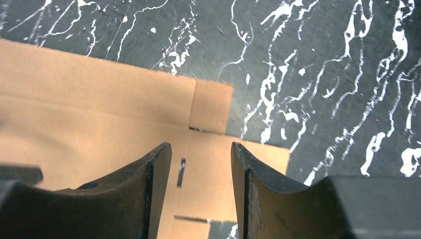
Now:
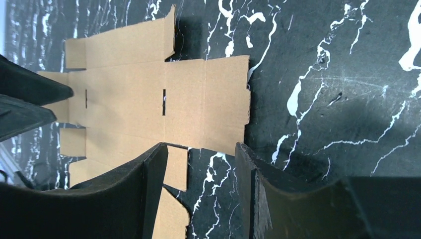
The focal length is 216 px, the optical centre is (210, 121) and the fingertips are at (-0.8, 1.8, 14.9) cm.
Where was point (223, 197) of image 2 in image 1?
out of view
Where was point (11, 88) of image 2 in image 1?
out of view
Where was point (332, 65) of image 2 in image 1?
[334, 165]
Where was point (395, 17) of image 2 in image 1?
[363, 145]
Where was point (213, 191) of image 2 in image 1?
out of view
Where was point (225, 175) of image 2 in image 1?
out of view
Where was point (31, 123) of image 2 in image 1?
out of view
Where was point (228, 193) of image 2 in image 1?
out of view
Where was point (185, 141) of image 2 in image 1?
[206, 214]
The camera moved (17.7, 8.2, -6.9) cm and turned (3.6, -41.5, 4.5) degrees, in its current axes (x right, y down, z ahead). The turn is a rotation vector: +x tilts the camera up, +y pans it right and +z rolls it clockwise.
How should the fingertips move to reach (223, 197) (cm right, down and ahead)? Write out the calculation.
Same point in image 1: out of view, so can't triangulate
Depth by eye ≈ 20.8 cm
Right of the camera = (x - centre x) × depth / focal length = (223 - 210) × 20.8 / 216 = 1.3 cm
Down from the camera = (y - centre y) × depth / focal length = (197 - 121) × 20.8 / 216 = 7.3 cm
Offset = (right, down, depth) - fingertips = (1.3, 7.3, 20.8) - (-0.8, 1.8, 14.9) = (2.1, 5.5, 5.9) cm
Is that point where the fingertips would close? no
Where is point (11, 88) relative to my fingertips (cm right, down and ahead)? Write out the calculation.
Same point in image 1: out of view, so can't triangulate
Depth by eye ≈ 26.2 cm
Right of the camera ≈ -24.6 cm
Down from the camera ≈ -4.0 cm
Offset = (right, down, depth) - fingertips = (-24.6, -4.0, 26.2) - (-0.8, 1.8, 14.9) = (-23.8, -5.8, 11.3) cm
Is that point where the fingertips would close? no
